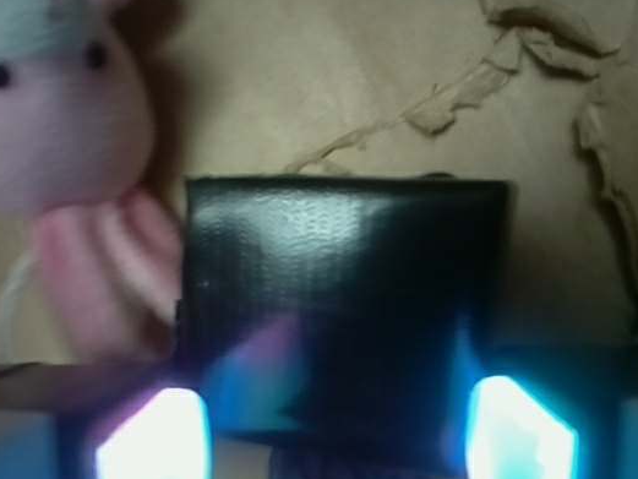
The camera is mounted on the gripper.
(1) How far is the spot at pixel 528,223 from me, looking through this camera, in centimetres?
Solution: About 7.4 centimetres
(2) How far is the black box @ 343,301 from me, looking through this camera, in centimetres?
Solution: About 6.5 centimetres
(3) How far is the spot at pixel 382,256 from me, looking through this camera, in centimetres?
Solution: About 6.4 centimetres
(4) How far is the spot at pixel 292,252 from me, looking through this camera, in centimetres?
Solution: About 6.6 centimetres
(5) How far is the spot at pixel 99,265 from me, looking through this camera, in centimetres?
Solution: About 6.9 centimetres
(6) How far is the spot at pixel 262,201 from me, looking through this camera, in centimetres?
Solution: About 6.6 centimetres
